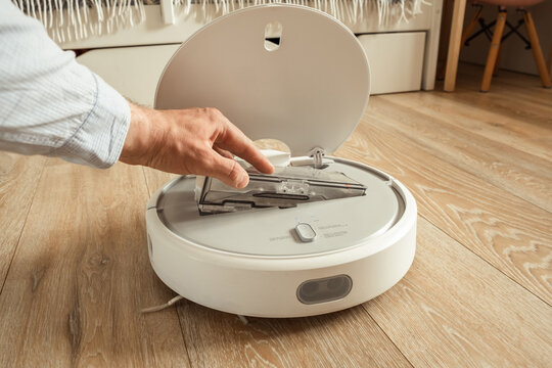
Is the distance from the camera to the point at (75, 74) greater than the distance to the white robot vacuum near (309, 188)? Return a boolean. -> False
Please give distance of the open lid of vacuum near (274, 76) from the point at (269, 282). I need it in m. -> A straight line from the open lid of vacuum near (274, 76) to the point at (269, 282) would be 0.325 meters long.
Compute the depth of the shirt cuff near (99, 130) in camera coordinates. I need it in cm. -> From the lens, the shirt cuff near (99, 130) is about 76.7 centimeters away.
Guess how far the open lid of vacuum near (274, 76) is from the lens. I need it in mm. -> The open lid of vacuum near (274, 76) has a depth from the camera of 1004 millimeters.
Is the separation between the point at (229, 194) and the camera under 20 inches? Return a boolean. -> False
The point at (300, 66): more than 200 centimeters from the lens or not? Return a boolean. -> False
